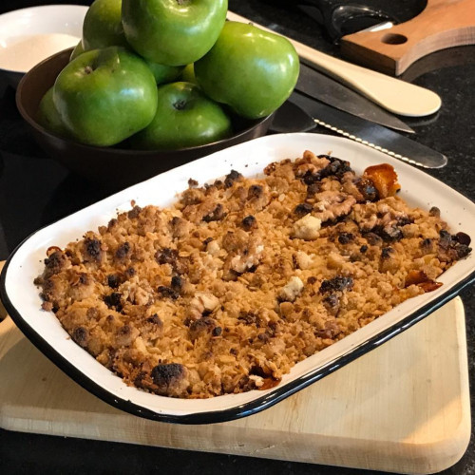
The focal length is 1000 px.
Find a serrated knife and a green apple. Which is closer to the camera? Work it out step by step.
Serrated knife: pixel (369, 133), depth ≈ 85.4 cm
Green apple: pixel (249, 70), depth ≈ 73.9 cm
Comparison: 73.9 < 85.4
Closer to the camera: green apple
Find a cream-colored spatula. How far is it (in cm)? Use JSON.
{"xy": [368, 82], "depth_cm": 92.5}
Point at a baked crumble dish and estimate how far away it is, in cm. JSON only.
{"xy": [244, 276], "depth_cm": 65.7}
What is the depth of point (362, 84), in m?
0.920
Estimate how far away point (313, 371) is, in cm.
57.5
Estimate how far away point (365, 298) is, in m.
0.633
